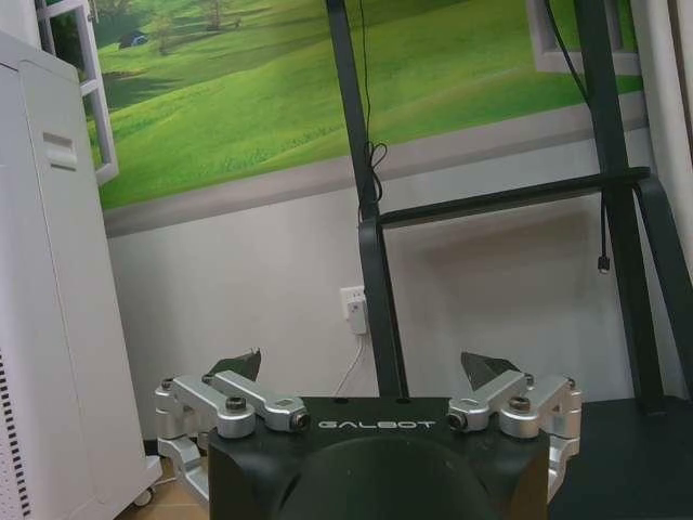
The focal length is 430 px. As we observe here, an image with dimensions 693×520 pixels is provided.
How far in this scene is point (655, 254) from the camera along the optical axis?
731mm

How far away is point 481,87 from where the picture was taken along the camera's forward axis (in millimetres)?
1014

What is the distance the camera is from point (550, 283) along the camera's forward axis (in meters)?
1.009

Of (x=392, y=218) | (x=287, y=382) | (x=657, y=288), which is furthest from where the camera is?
(x=287, y=382)

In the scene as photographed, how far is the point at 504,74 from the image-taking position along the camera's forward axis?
1.001m

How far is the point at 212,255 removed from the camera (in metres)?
1.193

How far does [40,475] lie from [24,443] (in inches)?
2.54

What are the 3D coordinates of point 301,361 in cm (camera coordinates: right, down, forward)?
(-11.0, 26.8, 115.5)

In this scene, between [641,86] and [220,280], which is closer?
[641,86]

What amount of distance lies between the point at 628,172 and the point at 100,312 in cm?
107.7

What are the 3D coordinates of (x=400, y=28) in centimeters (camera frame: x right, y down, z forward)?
(14.4, -58.2, 104.5)

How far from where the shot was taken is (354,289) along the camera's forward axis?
1106mm

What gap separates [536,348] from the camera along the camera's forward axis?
1.024m

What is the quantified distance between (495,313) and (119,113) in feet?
3.893

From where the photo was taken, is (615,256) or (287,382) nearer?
(615,256)

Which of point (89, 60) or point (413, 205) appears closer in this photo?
point (413, 205)

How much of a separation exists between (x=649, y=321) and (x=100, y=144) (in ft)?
4.849

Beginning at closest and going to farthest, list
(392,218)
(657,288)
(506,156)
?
(392,218) → (657,288) → (506,156)

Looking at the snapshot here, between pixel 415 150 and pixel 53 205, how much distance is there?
812mm

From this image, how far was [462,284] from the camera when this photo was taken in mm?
1052

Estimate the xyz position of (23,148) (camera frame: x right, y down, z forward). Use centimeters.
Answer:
(-60.7, -21.8, 79.9)

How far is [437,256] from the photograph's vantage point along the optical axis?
106.0 cm

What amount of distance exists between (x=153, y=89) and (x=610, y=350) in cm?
138.3
